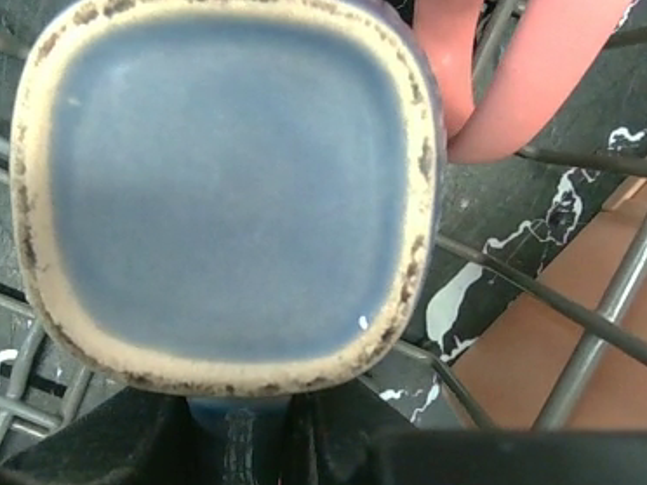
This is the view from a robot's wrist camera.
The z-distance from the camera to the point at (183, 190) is 67 mm.
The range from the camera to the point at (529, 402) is 147 mm.
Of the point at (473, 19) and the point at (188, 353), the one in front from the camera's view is the point at (188, 353).
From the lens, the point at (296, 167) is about 68 mm away.
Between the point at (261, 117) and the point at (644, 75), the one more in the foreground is the point at (261, 117).
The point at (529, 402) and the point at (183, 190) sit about 106 mm from each other.
